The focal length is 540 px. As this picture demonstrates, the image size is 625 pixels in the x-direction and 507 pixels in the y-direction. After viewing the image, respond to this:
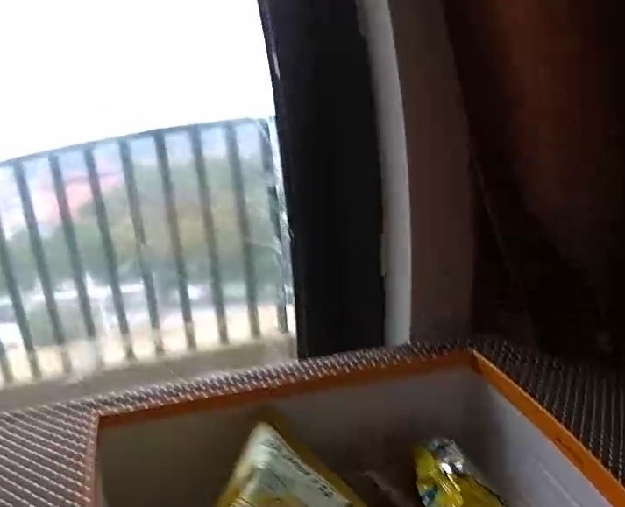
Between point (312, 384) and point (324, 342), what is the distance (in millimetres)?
464

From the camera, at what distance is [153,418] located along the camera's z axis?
33.6 cm

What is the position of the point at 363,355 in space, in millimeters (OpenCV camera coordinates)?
(66, 126, 686)

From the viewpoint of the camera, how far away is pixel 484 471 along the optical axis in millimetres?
381

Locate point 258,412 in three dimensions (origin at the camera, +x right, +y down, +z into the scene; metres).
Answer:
(-0.036, 0.109, 0.359)

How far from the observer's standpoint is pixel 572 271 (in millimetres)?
599

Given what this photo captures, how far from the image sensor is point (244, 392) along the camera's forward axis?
35.5 cm

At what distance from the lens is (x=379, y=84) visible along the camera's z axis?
2.283 ft

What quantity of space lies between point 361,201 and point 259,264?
0.200 m

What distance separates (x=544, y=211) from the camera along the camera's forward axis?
1.951ft

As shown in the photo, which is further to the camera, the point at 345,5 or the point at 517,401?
the point at 345,5

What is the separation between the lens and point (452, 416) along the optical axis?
1.344 feet

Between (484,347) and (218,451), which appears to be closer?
(218,451)

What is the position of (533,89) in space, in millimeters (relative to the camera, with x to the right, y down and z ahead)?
(253, -193, 556)

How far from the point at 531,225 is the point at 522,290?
0.263ft

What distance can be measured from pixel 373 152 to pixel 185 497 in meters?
0.528

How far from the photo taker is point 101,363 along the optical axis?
2.677ft

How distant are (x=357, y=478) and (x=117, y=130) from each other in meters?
0.583

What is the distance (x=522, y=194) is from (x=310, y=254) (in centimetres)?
32.0

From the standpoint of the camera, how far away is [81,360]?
80.4 cm

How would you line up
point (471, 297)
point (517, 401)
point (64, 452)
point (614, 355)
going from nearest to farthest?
point (517, 401), point (64, 452), point (614, 355), point (471, 297)

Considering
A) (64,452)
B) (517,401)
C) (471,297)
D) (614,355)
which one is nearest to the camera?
(517,401)
